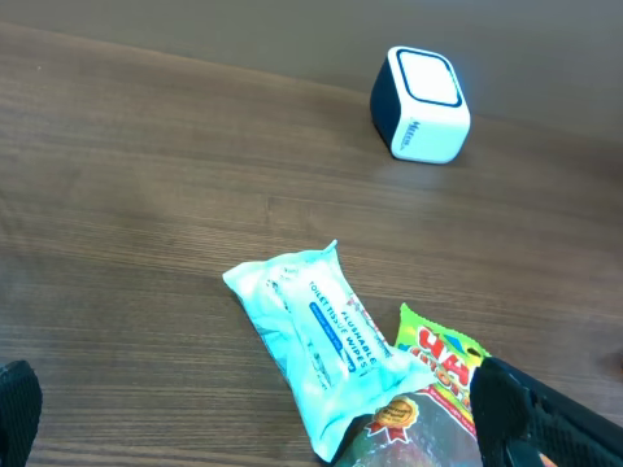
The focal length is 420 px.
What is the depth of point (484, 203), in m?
0.46
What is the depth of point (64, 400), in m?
0.22
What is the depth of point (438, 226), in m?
0.41
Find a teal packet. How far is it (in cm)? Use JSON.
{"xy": [348, 371], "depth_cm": 22.0}
